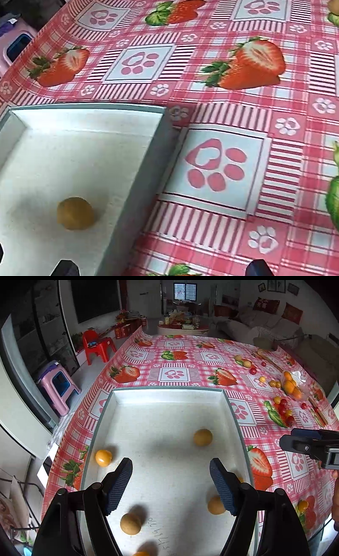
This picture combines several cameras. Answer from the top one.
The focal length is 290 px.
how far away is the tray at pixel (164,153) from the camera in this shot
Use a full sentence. The tray at pixel (164,153) has a depth from the camera of 8.5 in.
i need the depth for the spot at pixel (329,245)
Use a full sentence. Seen from the camera, the spot at pixel (329,245) lies at a depth of 5.8 in.
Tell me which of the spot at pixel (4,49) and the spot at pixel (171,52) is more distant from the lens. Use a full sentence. From the camera's viewpoint, the farther of the spot at pixel (4,49) and the spot at pixel (171,52) is the spot at pixel (4,49).
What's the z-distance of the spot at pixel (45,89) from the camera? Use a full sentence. The spot at pixel (45,89) lies at roughly 14.1 in from the camera.
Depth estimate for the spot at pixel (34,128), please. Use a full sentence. The image puts the spot at pixel (34,128) at a depth of 12.2 in.
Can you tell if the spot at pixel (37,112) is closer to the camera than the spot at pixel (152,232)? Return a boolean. False
